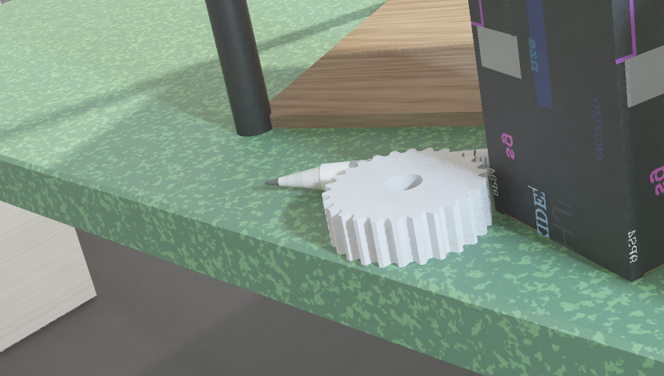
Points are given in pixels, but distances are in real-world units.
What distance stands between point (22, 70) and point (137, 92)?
13.2cm

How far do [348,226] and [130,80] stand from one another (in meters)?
0.288

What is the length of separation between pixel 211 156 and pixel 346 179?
0.110 meters

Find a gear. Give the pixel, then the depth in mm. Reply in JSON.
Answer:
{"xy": [408, 207], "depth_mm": 326}

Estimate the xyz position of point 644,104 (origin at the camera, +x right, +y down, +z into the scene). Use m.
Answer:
(0.085, -0.023, 0.273)

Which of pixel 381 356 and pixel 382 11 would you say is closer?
pixel 382 11

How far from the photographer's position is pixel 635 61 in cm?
26.7

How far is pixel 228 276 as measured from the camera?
395 mm

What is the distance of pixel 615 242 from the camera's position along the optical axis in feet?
0.958

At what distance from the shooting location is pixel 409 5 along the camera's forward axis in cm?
59.1

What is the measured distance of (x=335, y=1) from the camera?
659 millimetres

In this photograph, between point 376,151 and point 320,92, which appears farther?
point 320,92

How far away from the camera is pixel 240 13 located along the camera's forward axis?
43.9cm

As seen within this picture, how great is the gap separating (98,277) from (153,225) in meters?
1.337

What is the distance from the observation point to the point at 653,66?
270mm

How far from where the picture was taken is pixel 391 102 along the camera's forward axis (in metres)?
0.448

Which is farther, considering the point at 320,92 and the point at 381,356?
the point at 381,356

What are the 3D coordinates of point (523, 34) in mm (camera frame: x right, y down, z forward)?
(57, -46, 297)
